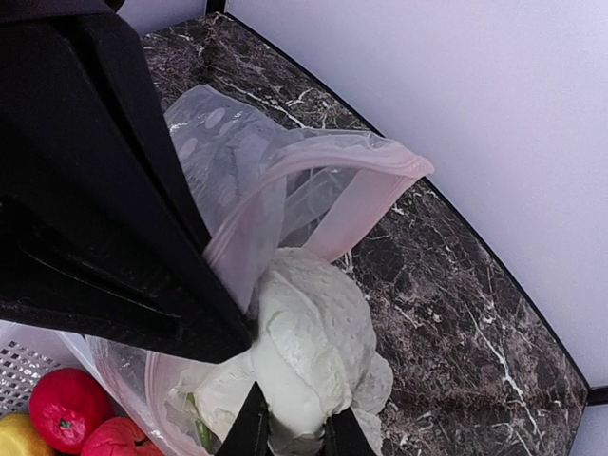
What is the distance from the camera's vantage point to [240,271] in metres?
0.074

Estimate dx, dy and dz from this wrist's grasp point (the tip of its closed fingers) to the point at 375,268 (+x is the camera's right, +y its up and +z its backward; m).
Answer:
(0.100, 0.002, -0.303)

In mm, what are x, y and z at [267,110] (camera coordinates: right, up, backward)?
(-41, 173, -457)

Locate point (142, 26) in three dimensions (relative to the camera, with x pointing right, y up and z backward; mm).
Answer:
(-278, 368, -468)

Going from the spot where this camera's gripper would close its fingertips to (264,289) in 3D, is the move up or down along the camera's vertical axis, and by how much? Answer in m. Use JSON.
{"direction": "up", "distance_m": 0.037}

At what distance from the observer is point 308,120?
18.53 inches

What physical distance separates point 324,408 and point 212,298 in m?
0.036

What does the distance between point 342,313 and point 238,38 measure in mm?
581

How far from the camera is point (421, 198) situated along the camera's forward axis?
1.547 ft

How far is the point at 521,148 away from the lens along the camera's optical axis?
373 millimetres

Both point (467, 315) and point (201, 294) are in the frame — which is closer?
point (201, 294)

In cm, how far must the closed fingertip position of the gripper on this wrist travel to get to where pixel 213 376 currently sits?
2.8

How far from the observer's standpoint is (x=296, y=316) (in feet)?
0.242

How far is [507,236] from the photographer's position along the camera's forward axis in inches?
18.22

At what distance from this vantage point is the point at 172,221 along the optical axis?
0.182 ft

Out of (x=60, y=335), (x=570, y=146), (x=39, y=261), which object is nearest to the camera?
(x=39, y=261)

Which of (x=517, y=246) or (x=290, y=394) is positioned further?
(x=517, y=246)

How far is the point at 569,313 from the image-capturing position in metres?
0.435

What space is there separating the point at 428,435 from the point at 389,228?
0.914 ft

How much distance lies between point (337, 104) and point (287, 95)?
3.39 inches

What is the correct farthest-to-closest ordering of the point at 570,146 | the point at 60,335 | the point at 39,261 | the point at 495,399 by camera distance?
the point at 495,399 > the point at 570,146 > the point at 60,335 > the point at 39,261

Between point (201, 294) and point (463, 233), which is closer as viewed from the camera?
point (201, 294)

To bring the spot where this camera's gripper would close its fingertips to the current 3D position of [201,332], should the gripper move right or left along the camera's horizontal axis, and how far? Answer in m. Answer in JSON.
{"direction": "left", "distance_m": 0.021}

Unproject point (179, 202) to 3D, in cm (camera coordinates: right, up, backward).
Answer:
(-2.3, 0.5, -6.1)

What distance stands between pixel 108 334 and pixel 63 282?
16 millimetres

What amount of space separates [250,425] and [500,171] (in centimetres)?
48.9

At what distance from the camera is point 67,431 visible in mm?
174
